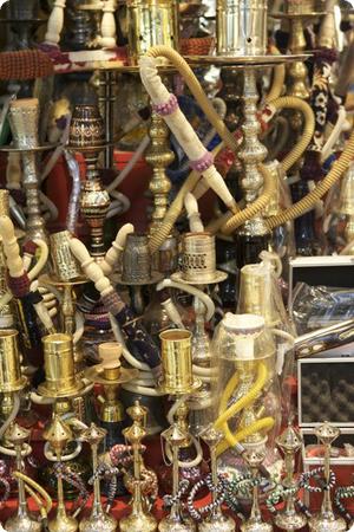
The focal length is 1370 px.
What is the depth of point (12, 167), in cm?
287.0
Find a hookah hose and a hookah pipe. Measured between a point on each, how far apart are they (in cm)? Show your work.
Hookah hose: pixel (240, 407), depth ≈ 230.3 cm
Hookah pipe: pixel (117, 307), depth ≈ 237.6 cm
Offset across the image ≈ 26.6 cm
Depth offset = 237.6 − 230.3 = 7.3 cm
Distance = √(offset across the image² + depth offset²) = √(26.6² + 7.3²) = 27.6 cm
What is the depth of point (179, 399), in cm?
232.4
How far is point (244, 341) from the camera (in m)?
2.298
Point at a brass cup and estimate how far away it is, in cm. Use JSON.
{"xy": [177, 361], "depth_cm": 226.8}
